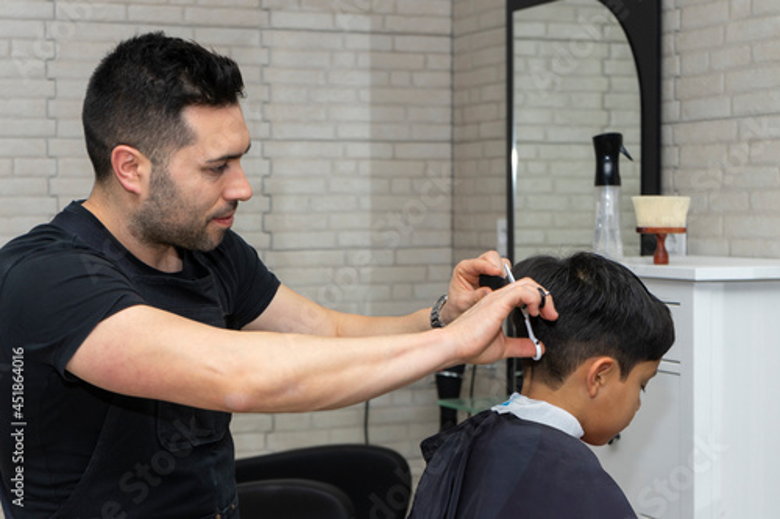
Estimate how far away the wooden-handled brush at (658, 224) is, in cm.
300.0
